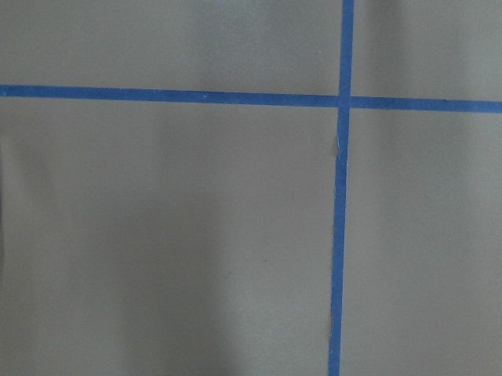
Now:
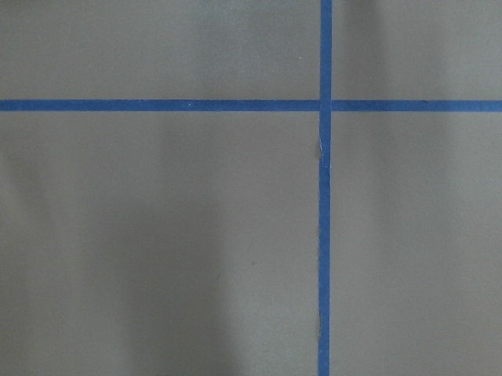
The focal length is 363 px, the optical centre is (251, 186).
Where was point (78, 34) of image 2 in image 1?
[92, 20]
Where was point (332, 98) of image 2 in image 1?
[352, 94]
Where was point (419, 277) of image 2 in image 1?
[433, 279]
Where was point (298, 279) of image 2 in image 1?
[310, 278]
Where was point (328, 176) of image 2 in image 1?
[344, 174]
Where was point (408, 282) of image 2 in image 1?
[421, 284]
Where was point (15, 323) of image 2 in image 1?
[19, 316]
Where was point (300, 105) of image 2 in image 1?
[318, 100]
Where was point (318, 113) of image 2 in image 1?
[336, 109]
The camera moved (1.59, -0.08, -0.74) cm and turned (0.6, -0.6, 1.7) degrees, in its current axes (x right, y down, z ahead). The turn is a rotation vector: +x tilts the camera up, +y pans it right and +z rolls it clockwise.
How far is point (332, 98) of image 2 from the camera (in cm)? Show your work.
In image 1: (352, 94)
Lens distortion: small
Corrected for the turn = (352, 94) rotated by (-0.6, 0.6, -1.7) degrees = (353, 95)
Parallax in x = 353 - 332 = 21 px
Pixels from centre = 353 - 251 = 102 px
Depth = (focal length · move right - pixels from centre · move ahead) / parallax = (363 · 1.59 - 102 · (-0.74)) / 21 = (577.17 - (-75.48)) / 21 = 652.65 / 21 = 31.1 cm
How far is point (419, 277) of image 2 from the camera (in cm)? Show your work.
In image 1: (433, 279)
Lens distortion: small
Corrected for the turn = (433, 279) rotated by (-0.6, 0.6, -1.7) degrees = (441, 278)
Parallax in x = 441 - 419 = 22 px
Pixels from centre = 441 - 251 = 190 px
Depth = (focal length · move right - pixels from centre · move ahead) / parallax = (363 · 1.59 - 190 · (-0.74)) / 22 = (577.17 - (-140.6)) / 22 = 717.77 / 22 = 32.6 cm
